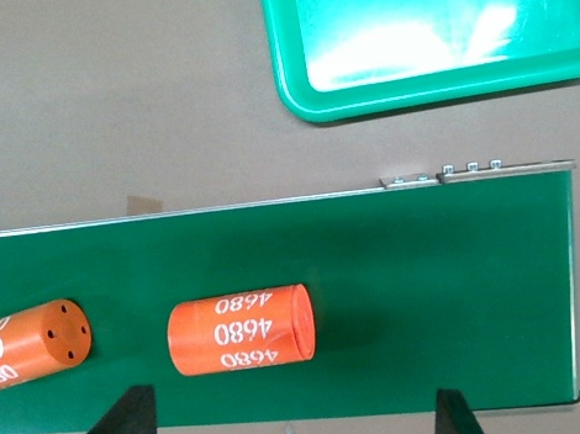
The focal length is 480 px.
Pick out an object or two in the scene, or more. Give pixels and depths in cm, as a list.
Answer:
- dark-green conveyor belt [452,287]: 29.0 cm
- green tray [464,83]: 31.6 cm

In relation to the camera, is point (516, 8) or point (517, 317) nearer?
point (517, 317)

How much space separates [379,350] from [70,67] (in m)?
0.315

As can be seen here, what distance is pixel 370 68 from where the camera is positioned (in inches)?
13.55

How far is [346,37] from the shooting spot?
0.344 meters

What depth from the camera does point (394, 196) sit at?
286 millimetres

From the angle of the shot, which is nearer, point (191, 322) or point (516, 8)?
point (191, 322)

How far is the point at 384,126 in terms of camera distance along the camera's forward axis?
34.9cm

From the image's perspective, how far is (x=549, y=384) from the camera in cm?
29.1

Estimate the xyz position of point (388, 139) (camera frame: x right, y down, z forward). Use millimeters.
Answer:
(73, -57, 350)

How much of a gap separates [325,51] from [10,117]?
0.258 meters

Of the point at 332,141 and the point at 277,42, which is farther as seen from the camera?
the point at 332,141

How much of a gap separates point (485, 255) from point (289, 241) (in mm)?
122

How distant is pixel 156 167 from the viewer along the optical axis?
0.386 m

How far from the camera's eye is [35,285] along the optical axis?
13.27 inches

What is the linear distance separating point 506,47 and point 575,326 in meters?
0.195

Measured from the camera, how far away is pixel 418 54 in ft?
1.105

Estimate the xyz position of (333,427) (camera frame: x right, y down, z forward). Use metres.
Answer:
(0.037, 0.177, 0.395)
